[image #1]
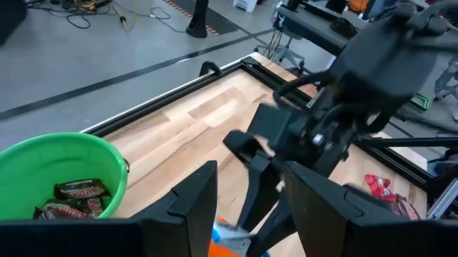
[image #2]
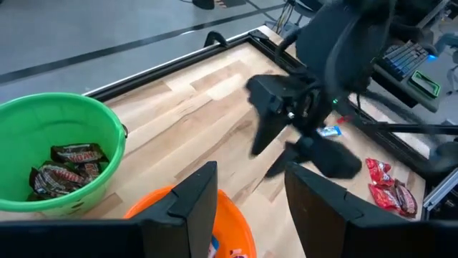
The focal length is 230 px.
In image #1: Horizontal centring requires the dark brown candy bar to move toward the right.
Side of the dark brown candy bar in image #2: left.
